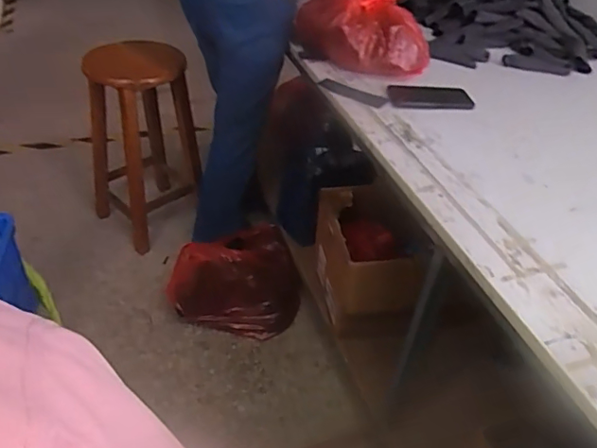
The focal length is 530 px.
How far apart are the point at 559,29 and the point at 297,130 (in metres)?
0.81

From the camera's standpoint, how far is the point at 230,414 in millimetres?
1365

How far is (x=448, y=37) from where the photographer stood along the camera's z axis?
134.7 cm

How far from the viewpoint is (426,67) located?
3.925 ft

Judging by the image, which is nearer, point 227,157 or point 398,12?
point 398,12

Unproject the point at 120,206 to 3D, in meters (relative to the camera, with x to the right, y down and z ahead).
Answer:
(-0.597, -0.059, 1.780)

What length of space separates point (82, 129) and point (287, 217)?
1.28 meters

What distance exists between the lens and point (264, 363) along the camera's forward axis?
1.54 m

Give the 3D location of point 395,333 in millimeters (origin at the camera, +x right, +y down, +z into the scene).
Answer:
(228, 258, 1252)

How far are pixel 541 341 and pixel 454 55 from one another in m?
0.93

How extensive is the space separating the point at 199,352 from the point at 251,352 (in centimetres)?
15.0

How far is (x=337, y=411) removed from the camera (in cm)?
145.1

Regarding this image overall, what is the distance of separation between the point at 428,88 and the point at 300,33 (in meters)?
0.36

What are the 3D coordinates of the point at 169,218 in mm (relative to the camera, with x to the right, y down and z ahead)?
(-479, -19, 1973)

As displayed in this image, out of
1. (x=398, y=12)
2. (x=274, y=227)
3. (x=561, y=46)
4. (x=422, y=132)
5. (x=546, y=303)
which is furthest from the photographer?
(x=274, y=227)

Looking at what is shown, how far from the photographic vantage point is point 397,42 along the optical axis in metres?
1.10

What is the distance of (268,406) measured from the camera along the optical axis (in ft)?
4.50

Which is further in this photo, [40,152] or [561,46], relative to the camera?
[40,152]

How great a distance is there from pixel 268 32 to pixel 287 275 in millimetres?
671

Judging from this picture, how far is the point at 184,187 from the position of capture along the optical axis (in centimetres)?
192.3

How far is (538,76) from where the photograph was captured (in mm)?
1241

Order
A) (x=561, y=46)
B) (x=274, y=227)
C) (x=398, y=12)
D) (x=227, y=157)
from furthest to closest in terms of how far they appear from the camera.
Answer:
(x=274, y=227)
(x=227, y=157)
(x=561, y=46)
(x=398, y=12)

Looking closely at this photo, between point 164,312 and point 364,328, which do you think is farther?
point 164,312
